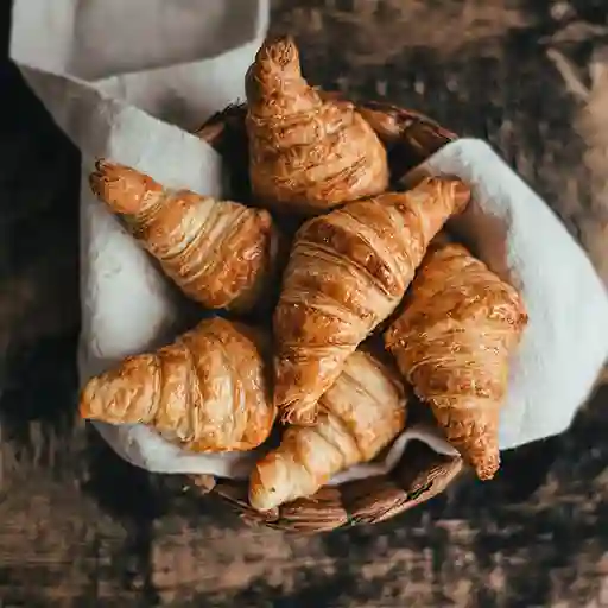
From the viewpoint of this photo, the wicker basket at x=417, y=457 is 0.79 metres away.
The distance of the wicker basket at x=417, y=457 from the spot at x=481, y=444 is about 0.05 metres.
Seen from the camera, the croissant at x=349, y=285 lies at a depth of 0.74 metres.
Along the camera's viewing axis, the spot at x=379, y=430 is 0.78 metres out.
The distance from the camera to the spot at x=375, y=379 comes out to 0.78 metres.
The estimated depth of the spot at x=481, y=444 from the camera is 0.75 metres.
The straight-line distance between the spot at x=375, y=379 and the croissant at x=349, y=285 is 0.06 metres.
